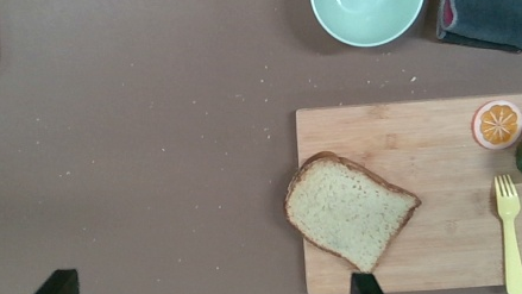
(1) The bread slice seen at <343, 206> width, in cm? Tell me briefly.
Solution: I'd put it at 14.0 cm.
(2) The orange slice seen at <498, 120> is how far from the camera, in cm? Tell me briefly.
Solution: Estimated at 53.0 cm.
